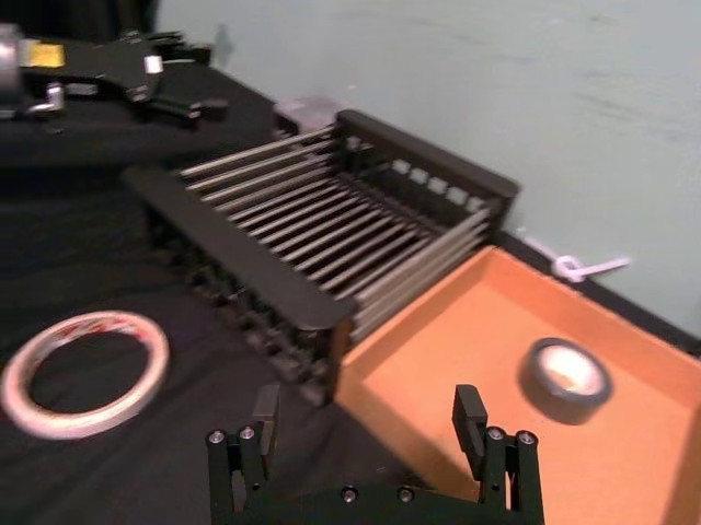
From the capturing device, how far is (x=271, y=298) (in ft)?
0.774

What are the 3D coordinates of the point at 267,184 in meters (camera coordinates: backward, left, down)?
(-0.437, 0.086, -0.086)

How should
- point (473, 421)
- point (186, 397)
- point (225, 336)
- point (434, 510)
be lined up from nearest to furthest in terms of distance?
point (434, 510)
point (473, 421)
point (186, 397)
point (225, 336)

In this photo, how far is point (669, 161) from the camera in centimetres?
35.2

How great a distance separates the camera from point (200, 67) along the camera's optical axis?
831 millimetres

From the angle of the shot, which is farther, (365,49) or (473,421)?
(365,49)

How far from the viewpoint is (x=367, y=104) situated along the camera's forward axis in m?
0.583

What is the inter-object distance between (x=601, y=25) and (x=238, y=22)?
600 millimetres

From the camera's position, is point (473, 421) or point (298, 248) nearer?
point (473, 421)

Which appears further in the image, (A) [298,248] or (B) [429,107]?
(B) [429,107]

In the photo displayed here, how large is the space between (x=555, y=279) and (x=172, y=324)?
0.355 metres

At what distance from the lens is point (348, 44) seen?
0.570 m

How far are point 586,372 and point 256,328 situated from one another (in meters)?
0.243

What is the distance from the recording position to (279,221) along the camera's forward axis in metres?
0.425

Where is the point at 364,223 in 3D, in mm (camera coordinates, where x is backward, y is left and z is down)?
(-447, -11, -47)

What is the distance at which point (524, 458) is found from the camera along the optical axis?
148mm

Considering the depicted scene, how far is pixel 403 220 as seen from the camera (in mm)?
453

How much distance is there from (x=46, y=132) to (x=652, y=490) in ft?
2.319

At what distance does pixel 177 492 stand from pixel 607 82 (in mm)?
441

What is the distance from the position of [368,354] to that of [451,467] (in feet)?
0.290

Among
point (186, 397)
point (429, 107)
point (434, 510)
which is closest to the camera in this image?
point (434, 510)

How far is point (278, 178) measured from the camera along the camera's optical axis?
1.465 feet

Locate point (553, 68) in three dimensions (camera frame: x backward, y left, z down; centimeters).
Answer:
(-39.3, -18.4, -18.5)
